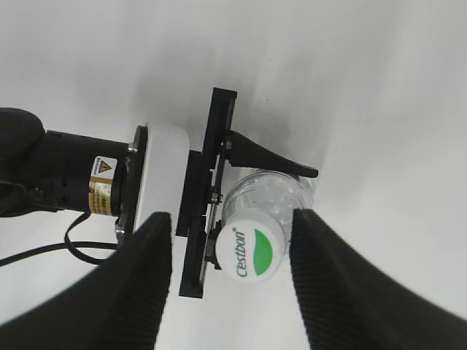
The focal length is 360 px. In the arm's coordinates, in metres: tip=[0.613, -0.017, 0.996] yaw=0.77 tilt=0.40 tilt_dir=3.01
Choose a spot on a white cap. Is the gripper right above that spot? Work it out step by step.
White cap: pixel (250, 246)
Going straight down, the gripper lands at: (269, 187)
Offset right in the image: about 0.000 m
Offset up in the image: about -0.016 m
Image right, in the arm's axes = (cos(yaw), sin(yaw)) = (cos(0.77), sin(0.77)) = (0.718, 0.696)
Image up, in the arm's axes = (-sin(yaw), cos(yaw)) = (-0.696, 0.718)
Move = offset right * image right + offset up * image up = 0.000 * (0.718, 0.696) + (-0.016) * (-0.696, 0.718) = (0.011, -0.011) m
Target = tip + move = (0.613, -0.017) + (0.011, -0.011) = (0.624, -0.028) m
Distance to move = sqrt(0.011^2 + (-0.011)^2) = 0.016 m
Lined up (within 0.02 m)? 0.016 < 0.02, so yes
